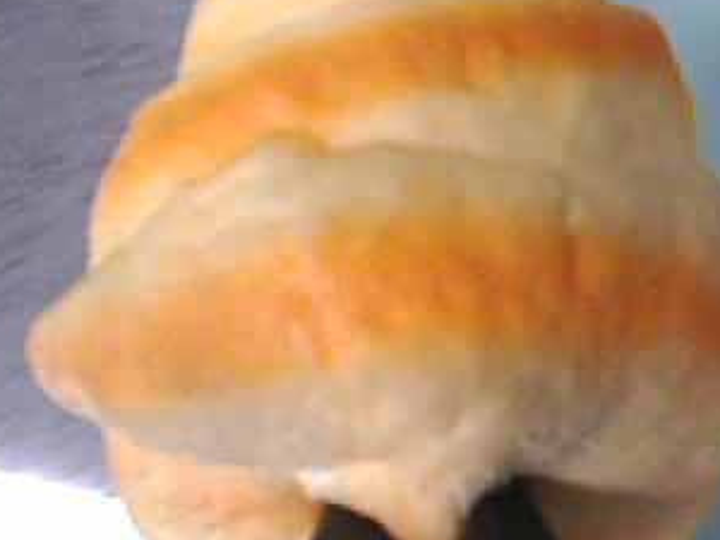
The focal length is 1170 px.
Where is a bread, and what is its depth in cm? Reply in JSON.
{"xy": [423, 250], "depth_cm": 10.2}
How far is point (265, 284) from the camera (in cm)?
10.2
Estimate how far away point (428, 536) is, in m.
0.10
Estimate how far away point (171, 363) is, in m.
0.10
